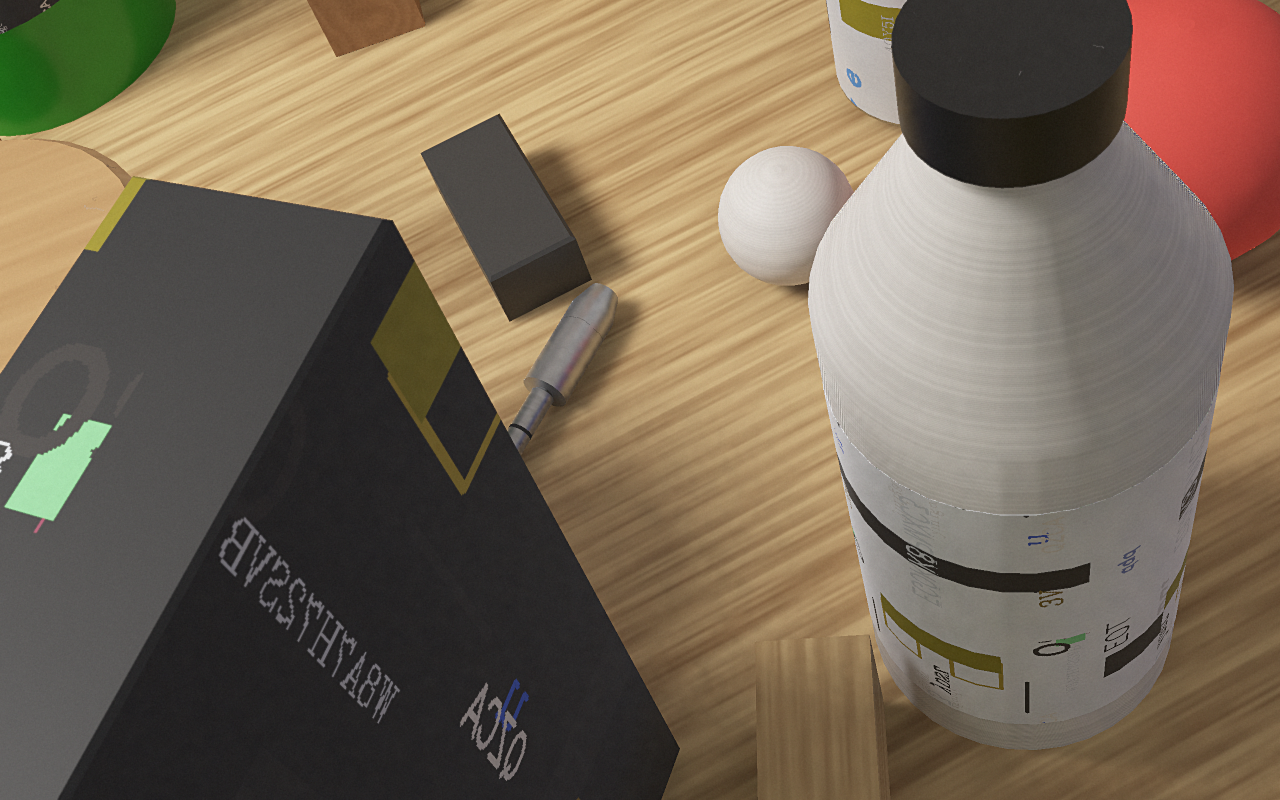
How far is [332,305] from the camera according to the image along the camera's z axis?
175 millimetres

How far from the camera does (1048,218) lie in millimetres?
200

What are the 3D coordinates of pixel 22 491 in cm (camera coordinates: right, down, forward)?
(-7.0, 1.0, 17.0)

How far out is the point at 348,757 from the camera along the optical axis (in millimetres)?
197

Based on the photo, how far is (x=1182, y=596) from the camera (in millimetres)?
326

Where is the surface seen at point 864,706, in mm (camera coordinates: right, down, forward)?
(44, 59, 290)

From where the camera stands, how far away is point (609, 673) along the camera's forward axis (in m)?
0.281

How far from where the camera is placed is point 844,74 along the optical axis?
41.3 cm

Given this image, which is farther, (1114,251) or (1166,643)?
(1166,643)

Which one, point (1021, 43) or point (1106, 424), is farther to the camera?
point (1106, 424)

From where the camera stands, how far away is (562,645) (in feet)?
0.843

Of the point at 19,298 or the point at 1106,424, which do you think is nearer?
the point at 1106,424

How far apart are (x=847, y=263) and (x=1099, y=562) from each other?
6.8cm

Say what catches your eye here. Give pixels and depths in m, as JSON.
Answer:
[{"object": "plug", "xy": [564, 359], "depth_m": 0.383}, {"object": "bottle", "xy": [1021, 372], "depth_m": 0.211}]

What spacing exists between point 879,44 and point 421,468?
233 mm

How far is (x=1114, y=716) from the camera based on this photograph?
309mm

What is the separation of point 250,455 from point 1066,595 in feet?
0.485

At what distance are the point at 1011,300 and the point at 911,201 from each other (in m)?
0.020
